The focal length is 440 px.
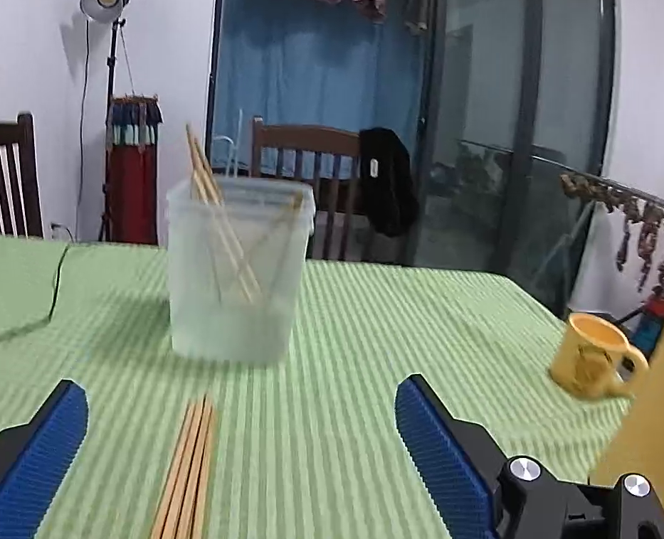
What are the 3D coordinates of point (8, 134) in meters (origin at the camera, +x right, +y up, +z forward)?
(-0.804, 0.353, 0.851)

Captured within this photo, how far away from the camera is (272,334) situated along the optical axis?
0.448 metres

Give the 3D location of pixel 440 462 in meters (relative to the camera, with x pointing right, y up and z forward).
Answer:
(0.026, -0.043, 0.090)

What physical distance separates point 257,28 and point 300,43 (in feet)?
1.057

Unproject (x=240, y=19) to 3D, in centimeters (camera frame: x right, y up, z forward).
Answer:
(-57.7, 178.2, 271.1)

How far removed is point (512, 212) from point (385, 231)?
141.4 cm

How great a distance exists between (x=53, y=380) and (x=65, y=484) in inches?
5.46

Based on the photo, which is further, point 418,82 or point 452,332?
point 418,82

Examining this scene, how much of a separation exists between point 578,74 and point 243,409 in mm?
2640

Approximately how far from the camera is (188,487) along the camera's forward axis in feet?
0.919

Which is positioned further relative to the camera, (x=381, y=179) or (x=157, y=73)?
(x=157, y=73)

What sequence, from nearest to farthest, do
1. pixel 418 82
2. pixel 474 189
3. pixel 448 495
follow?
pixel 448 495 → pixel 474 189 → pixel 418 82

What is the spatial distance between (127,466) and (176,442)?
1.89 inches

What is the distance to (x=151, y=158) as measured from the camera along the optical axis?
165.2cm

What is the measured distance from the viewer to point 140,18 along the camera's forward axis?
152.9 centimetres

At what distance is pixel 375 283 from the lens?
727 mm

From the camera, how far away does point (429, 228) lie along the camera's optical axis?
2.374 m

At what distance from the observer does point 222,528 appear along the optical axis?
0.258 m

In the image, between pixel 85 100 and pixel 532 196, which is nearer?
pixel 85 100

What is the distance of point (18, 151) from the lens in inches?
36.20

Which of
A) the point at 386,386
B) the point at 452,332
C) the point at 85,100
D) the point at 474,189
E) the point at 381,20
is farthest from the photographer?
the point at 381,20

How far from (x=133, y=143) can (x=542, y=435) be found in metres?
1.679

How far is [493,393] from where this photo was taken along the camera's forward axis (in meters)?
0.467
